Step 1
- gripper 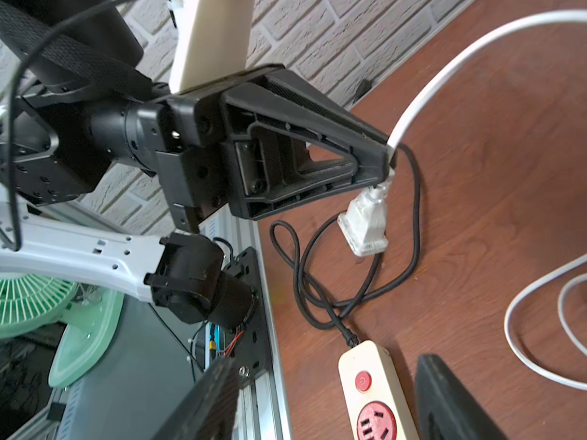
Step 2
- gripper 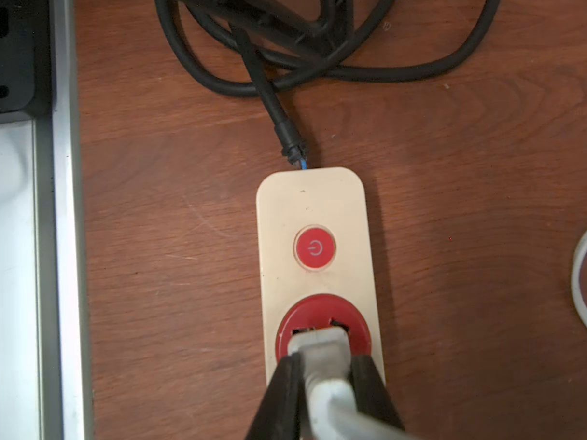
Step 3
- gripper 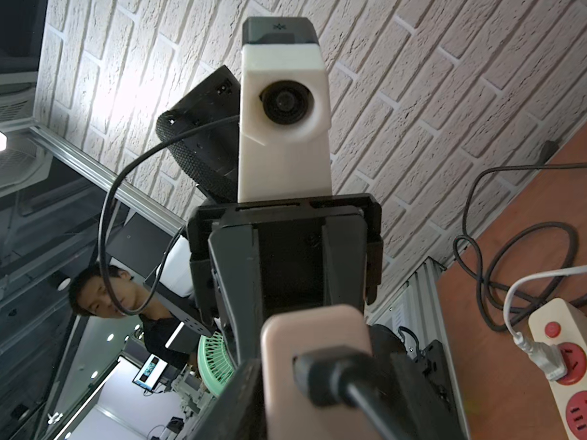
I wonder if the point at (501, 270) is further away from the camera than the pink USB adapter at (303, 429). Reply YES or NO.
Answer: YES.
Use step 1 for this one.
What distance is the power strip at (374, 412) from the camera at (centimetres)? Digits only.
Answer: 28.8
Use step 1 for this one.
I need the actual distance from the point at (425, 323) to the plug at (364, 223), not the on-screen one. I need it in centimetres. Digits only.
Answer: 20.0
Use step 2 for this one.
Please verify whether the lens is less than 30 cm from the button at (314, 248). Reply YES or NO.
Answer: YES.
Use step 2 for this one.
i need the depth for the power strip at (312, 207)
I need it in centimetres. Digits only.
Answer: 13.0
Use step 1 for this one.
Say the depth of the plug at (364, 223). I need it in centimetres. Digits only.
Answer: 16.7
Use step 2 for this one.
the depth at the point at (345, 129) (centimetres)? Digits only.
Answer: 16.0
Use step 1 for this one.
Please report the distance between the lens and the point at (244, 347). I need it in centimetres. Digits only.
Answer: 46.5
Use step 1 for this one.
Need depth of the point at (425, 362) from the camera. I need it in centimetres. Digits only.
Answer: 8.5
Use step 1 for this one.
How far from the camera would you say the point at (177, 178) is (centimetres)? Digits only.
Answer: 17.1
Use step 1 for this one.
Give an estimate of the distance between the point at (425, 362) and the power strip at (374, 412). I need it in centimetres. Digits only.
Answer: 23.9
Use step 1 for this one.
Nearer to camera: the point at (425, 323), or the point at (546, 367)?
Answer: point at (546, 367)
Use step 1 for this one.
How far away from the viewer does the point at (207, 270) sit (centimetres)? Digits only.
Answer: 41.8
